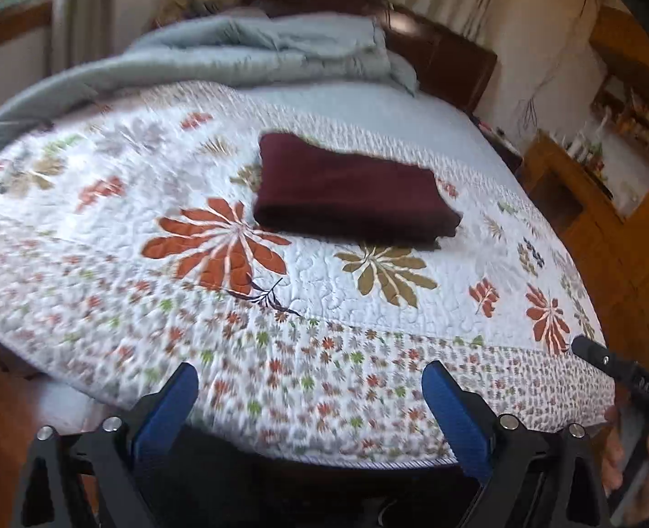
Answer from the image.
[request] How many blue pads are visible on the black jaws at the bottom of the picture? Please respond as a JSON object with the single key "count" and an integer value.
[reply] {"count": 2}
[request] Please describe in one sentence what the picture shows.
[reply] A maroon cloth lies on a bed covered with a white floral quilt, with black gripper jaws in the foreground and wooden furniture to the right.
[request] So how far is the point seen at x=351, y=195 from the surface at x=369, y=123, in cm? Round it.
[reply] A straight line from the point seen at x=351, y=195 to the surface at x=369, y=123 would be 57 cm long.
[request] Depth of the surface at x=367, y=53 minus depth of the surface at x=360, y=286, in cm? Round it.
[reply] Taking the surface at x=360, y=286 as the reference, the surface at x=367, y=53 is farther away by 79 cm.
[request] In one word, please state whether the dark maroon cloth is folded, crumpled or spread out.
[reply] Folded
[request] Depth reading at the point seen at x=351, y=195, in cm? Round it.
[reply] Along the camera's viewing axis, the point seen at x=351, y=195 is 39 cm out.
